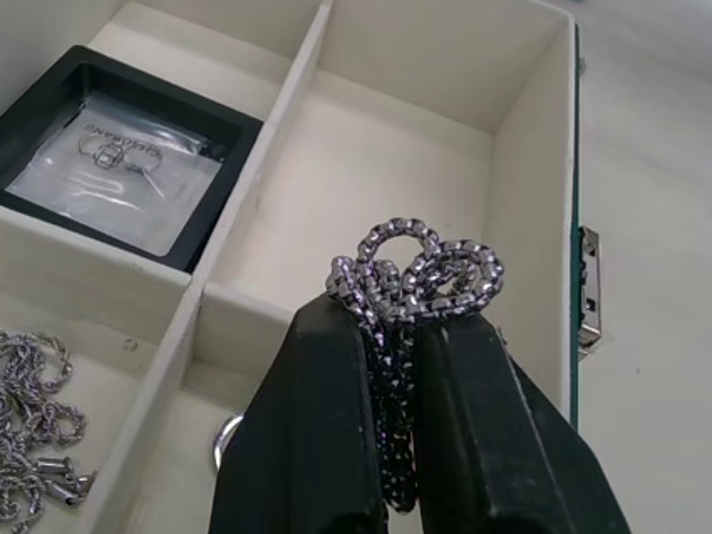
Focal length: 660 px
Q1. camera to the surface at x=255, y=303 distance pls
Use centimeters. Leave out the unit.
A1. 15.0

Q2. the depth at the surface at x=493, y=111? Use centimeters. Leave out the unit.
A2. 25.0

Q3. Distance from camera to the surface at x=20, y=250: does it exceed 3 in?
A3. Yep

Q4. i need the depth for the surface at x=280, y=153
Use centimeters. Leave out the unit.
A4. 21.6

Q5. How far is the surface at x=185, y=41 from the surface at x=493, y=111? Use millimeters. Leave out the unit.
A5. 118

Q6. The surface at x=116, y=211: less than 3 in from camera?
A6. Nope

